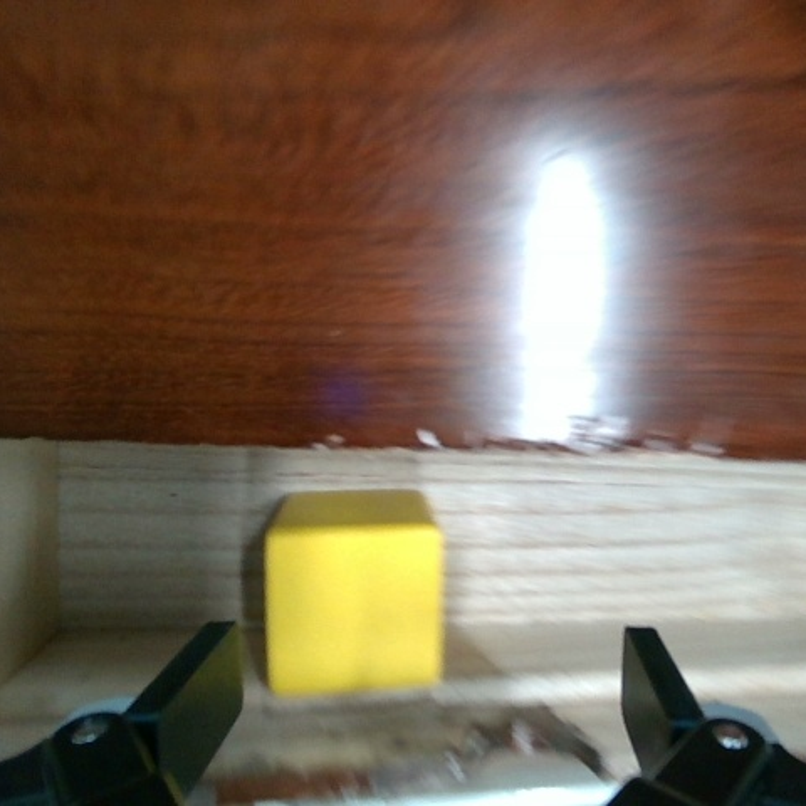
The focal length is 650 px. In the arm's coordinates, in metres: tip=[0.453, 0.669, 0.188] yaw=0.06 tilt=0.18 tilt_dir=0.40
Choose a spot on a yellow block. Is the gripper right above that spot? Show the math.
Yellow block: pixel (351, 558)
Where the gripper would land: (429, 611)
Error right in the picture: about -0.021 m
Error up in the picture: about 0.017 m
Picture right, in the arm's axes = (cos(yaw), sin(yaw)) = (cos(0.06), sin(0.06)) = (0.998, 0.060)
Picture up, in the arm's axes = (-sin(yaw), cos(yaw)) = (-0.060, 0.998)
Move = error right * picture right + error up * picture up = -0.021 * (0.998, 0.060) + 0.017 * (-0.060, 0.998) = (-0.022, 0.016) m
Target = tip + move = (0.453, 0.669) + (-0.022, 0.016) = (0.431, 0.685) m
Length of the move = sqrt((-0.022)^2 + 0.016^2) = 0.027 m
Lined up (within 0.02 m)? 0.027 >= 0.02, so no
